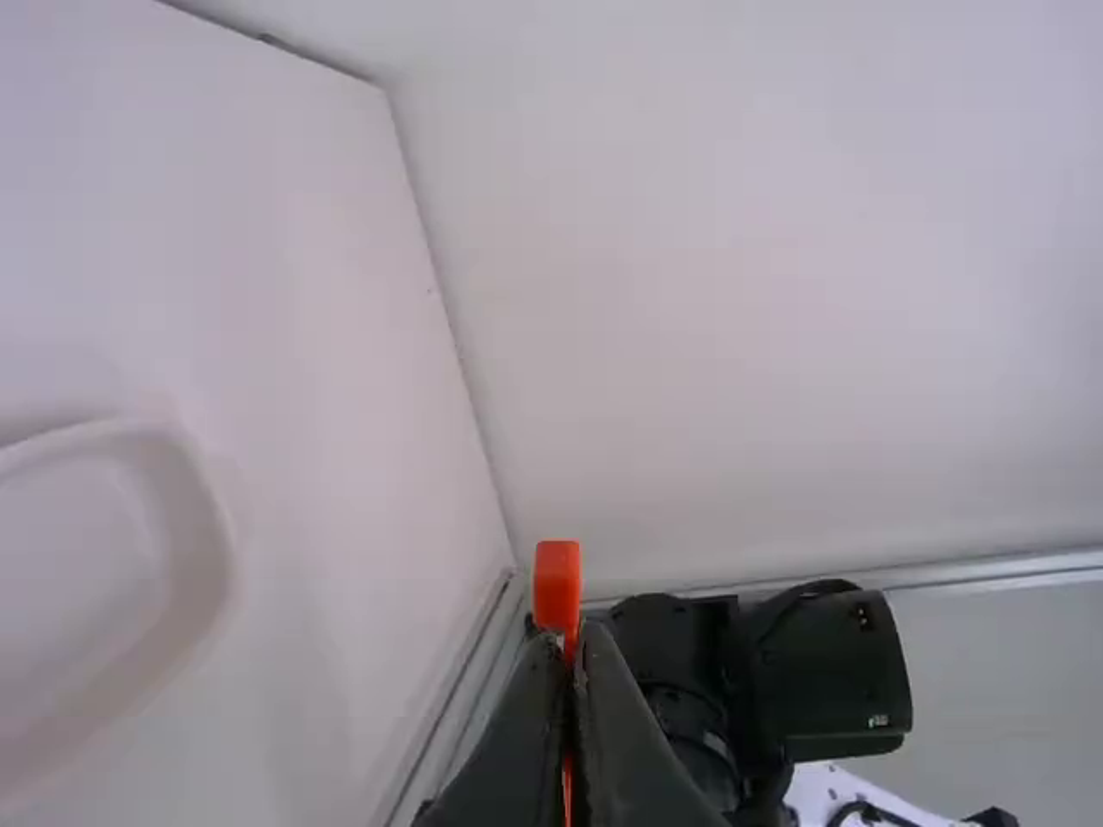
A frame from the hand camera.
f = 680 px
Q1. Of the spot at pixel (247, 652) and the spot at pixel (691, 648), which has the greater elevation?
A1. the spot at pixel (691, 648)

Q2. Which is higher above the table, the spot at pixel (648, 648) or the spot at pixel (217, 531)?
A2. the spot at pixel (648, 648)

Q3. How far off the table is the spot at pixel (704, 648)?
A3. ~32.5 cm

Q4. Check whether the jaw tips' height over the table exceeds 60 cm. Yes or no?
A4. no

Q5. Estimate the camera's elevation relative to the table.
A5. ~35.2 cm

